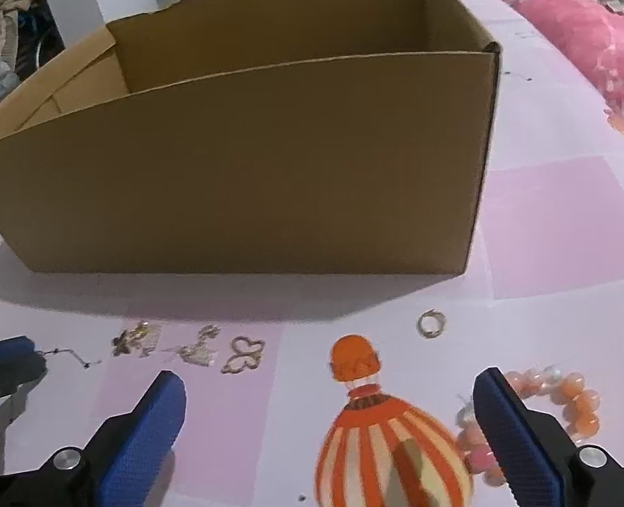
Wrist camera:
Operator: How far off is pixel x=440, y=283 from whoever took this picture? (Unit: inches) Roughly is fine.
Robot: 7
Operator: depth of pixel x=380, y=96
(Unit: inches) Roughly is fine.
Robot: 5
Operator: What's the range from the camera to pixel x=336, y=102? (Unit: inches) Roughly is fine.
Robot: 5
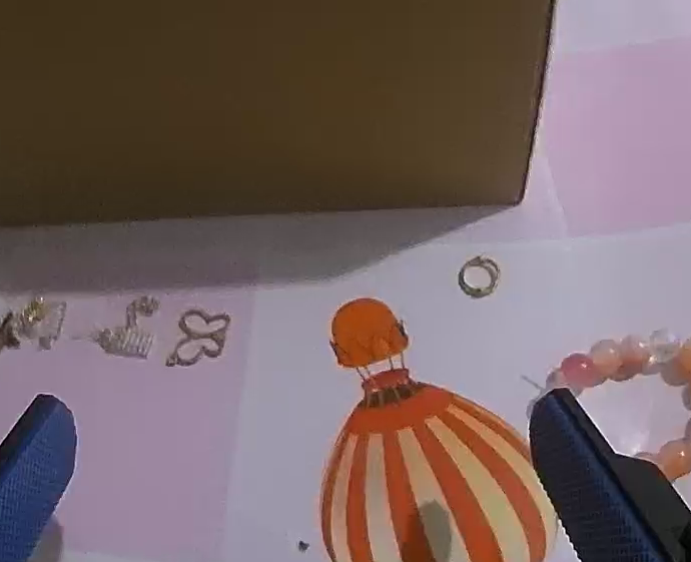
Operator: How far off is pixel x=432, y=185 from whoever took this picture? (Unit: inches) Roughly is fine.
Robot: 7
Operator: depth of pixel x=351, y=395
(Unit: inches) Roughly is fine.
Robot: 7
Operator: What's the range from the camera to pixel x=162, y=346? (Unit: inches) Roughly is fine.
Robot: 7
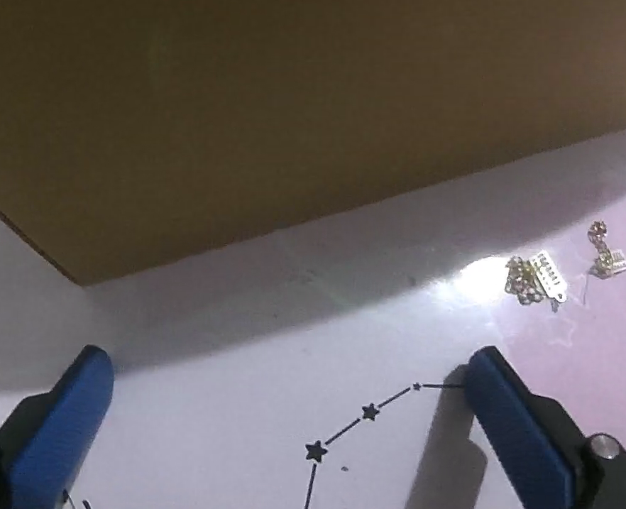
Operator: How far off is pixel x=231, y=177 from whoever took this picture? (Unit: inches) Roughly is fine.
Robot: 4
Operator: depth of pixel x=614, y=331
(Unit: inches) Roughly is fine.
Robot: 5
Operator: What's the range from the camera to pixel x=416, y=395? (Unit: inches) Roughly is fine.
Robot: 4
